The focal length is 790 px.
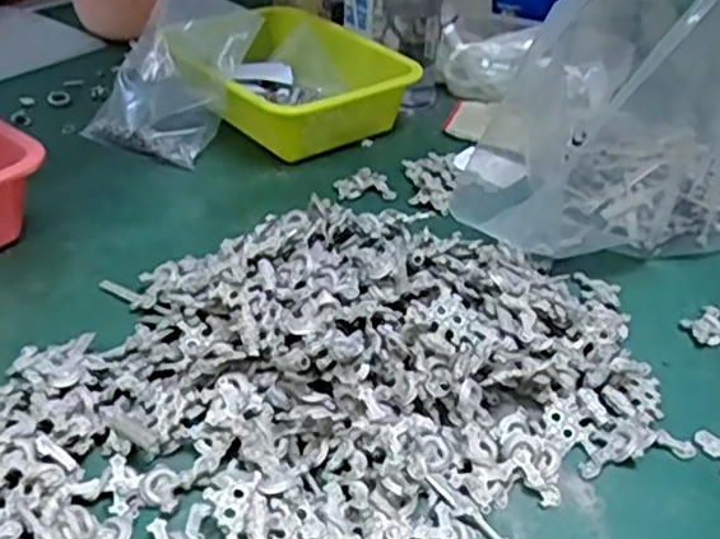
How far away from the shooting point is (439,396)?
48.6cm

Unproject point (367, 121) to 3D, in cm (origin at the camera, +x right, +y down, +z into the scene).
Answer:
(0.8, -15.5, 82.1)

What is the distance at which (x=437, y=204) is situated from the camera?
72.3 centimetres

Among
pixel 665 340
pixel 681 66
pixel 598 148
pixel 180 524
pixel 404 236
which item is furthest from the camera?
pixel 598 148

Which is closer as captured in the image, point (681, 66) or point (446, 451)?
point (446, 451)

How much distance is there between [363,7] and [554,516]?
0.79m

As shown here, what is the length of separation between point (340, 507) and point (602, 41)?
2.436 ft

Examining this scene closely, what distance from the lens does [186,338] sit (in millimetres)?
525

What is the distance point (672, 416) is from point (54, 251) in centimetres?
49.6

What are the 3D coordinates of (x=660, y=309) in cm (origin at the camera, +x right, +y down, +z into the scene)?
(23.0, 3.0, 59.7)

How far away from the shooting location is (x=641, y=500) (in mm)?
454

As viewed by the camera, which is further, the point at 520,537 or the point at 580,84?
the point at 580,84

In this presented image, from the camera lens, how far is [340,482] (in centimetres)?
44.0

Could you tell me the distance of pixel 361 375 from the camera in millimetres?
495

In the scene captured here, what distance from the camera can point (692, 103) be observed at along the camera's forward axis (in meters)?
0.72

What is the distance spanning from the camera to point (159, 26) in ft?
2.73

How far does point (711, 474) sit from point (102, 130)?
0.65 meters

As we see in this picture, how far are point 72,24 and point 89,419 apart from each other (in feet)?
2.55

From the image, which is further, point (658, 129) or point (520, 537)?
point (658, 129)

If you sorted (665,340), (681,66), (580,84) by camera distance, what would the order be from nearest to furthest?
(665,340)
(681,66)
(580,84)

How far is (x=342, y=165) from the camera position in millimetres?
789

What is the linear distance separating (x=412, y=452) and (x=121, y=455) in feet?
0.55

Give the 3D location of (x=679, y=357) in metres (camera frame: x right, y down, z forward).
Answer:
(0.226, 0.062, 0.554)
